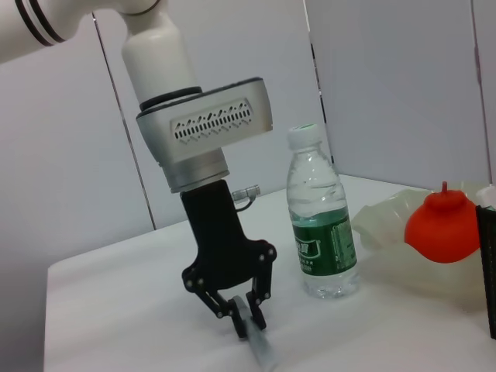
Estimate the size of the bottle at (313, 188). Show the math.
True size ≈ 17.9 cm
Endpoints: (301, 127), (335, 297)
Size in pixels = √((335 - 301)² + (297 - 127)²) = 173 px
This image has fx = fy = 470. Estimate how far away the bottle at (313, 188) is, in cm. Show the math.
Distance = focal length × true size / size in pixels = 470 × 17.9 / 173 = 48.6 cm
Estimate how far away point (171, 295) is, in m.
0.590
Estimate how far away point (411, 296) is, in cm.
46.5
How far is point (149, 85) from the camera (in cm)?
38.9
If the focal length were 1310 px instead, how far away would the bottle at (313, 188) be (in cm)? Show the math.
Distance = focal length × true size / size in pixels = 1310 × 17.9 / 173 = 135.5 cm
